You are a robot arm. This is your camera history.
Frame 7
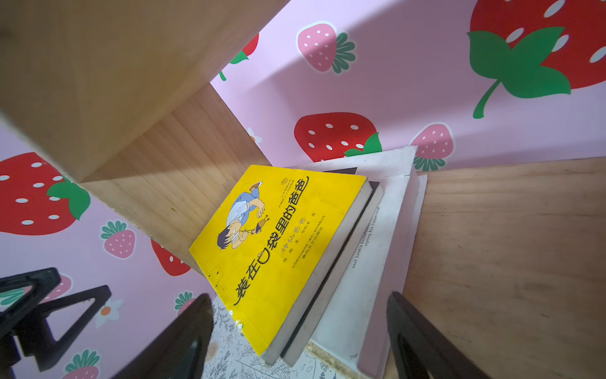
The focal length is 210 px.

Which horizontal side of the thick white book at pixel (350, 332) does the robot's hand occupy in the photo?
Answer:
Left
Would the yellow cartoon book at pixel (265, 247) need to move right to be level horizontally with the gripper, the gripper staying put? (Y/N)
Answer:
Y
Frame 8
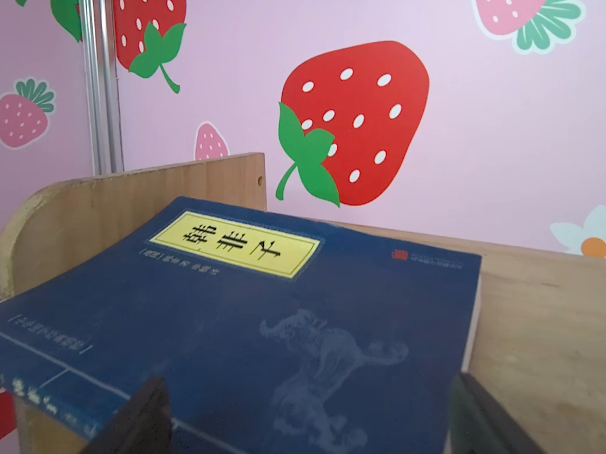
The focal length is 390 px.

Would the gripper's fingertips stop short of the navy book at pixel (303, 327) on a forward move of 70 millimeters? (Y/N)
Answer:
N
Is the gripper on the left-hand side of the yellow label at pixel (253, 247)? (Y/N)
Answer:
N
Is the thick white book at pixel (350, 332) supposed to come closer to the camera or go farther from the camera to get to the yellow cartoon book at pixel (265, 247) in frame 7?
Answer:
Farther
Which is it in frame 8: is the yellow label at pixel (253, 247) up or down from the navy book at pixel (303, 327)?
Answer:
Up
